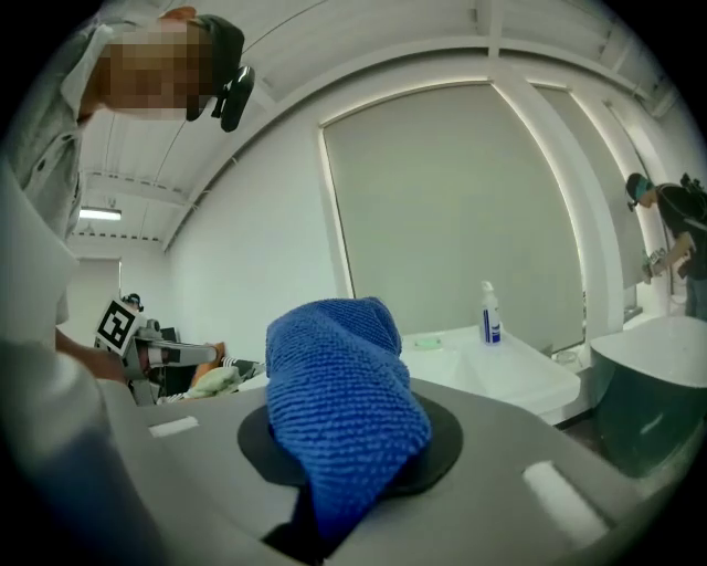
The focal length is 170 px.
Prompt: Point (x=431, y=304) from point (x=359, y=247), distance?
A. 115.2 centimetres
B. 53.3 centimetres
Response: B

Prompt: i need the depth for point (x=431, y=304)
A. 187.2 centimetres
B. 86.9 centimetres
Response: B

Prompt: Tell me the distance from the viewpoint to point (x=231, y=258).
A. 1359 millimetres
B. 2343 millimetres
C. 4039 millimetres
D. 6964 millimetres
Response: A

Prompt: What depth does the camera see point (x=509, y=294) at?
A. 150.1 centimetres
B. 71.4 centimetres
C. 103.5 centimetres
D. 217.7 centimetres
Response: B

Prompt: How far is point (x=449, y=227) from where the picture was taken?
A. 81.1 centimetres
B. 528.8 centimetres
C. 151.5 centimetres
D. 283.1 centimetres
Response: A

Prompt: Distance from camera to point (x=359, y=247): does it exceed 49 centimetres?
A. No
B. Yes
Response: B

